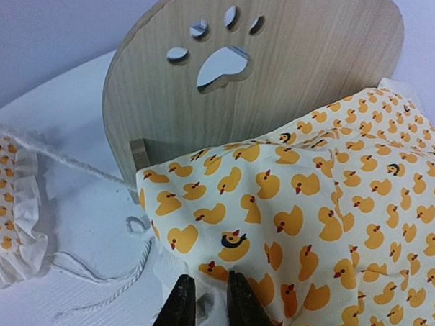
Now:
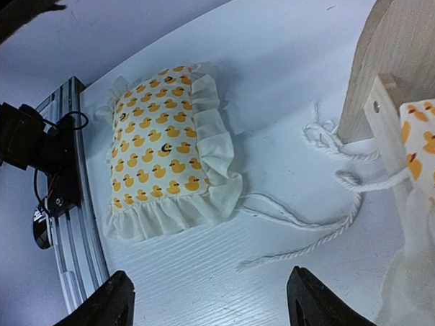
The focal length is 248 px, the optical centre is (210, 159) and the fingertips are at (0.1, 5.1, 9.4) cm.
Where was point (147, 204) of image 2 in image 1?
out of view
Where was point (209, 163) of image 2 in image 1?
[19, 224]
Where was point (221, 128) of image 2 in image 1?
[36, 193]
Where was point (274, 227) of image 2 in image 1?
[77, 283]
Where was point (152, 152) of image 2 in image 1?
out of view
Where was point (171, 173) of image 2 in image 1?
out of view
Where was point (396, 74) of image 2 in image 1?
[151, 138]
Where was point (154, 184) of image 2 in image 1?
out of view
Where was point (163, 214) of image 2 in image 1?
out of view
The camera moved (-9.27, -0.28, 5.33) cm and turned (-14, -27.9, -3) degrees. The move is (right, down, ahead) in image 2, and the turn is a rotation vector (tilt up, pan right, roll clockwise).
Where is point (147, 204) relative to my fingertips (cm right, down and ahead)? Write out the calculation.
Match in image 1: out of view, so can't triangulate
Depth ≈ 28.4 cm
Right of the camera ≈ -7.5 cm
Down from the camera ≈ 5.3 cm
From the fingertips = (right, down, depth) - fingertips = (-7.5, 5.3, 28.4) - (0.1, 5.1, 9.4) = (-7.6, 0.2, 19.0) cm
Between the fingers? no
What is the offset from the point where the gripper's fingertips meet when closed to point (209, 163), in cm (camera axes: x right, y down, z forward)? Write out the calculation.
Match in image 1: (19, 224)
Lens distortion: too large to triangulate
Depth ≈ 26.8 cm
Right of the camera ≈ -0.2 cm
Down from the camera ≈ 0.3 cm
From the fingertips = (right, down, depth) - fingertips = (-0.2, 0.3, 26.8) - (0.1, 5.1, 9.4) = (-0.3, -4.8, 17.4) cm
Between the fingers? no
